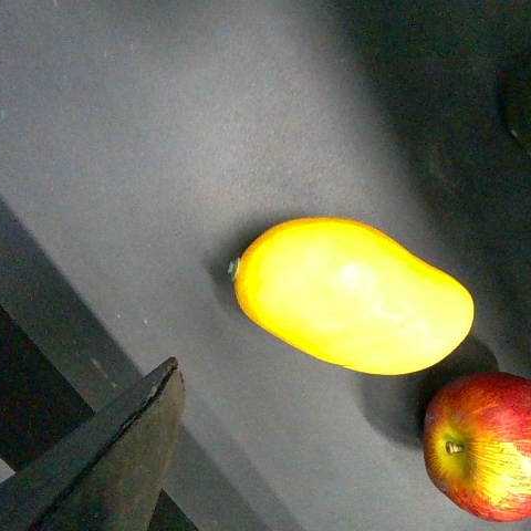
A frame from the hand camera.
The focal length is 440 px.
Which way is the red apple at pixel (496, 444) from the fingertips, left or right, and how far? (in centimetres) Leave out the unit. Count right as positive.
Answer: +7.1
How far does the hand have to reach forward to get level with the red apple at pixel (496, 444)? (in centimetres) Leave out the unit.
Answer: 5.5
